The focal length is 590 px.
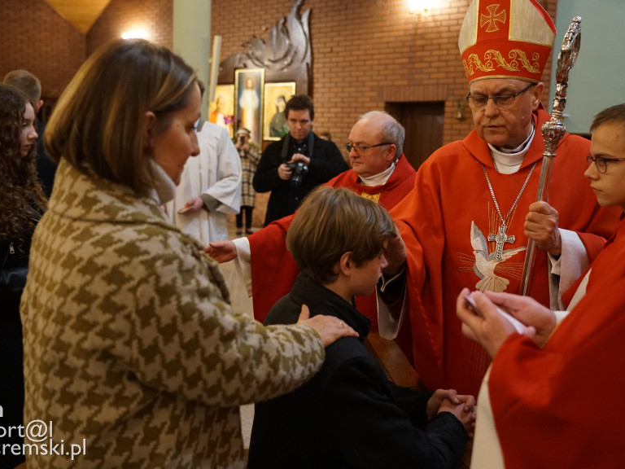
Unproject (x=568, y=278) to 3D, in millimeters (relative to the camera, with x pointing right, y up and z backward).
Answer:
(873, -148, -1998)

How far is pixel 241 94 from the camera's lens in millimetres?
12134

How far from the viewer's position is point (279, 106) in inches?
455

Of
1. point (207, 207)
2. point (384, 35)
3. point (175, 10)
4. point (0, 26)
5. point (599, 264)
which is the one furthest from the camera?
point (0, 26)

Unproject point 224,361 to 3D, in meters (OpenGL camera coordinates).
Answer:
(-0.17, -0.24, -1.13)

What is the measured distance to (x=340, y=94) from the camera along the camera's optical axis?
10.7 m

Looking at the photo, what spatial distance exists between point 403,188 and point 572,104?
18.1ft

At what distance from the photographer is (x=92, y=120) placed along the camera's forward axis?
1.12 metres

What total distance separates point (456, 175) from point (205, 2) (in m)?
5.19

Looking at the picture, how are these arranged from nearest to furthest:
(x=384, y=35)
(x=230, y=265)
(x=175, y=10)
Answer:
(x=175, y=10)
(x=230, y=265)
(x=384, y=35)

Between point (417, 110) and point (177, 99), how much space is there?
9.26m

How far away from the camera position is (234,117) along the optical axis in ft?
40.4

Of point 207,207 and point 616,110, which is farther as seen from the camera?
point 207,207

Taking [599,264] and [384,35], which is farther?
[384,35]

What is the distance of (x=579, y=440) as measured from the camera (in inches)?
39.9

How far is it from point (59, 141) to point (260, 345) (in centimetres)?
56

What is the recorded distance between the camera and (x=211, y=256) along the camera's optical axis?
2.51 m

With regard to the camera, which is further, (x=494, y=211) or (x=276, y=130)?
(x=276, y=130)

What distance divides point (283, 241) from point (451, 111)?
22.7ft

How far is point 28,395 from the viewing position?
129 centimetres

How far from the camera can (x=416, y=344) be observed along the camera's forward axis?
2293 mm

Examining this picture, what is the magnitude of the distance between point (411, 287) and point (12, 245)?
161cm

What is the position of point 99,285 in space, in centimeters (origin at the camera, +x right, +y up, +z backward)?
(-38, -9, -107)
